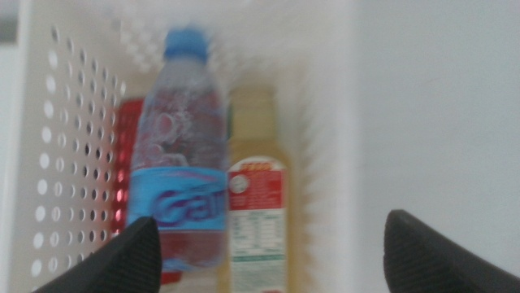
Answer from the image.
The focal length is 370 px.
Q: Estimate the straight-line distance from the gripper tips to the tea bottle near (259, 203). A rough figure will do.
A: 137 millimeters
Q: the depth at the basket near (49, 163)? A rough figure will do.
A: 220 millimeters
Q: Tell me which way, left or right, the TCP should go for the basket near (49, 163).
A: Left
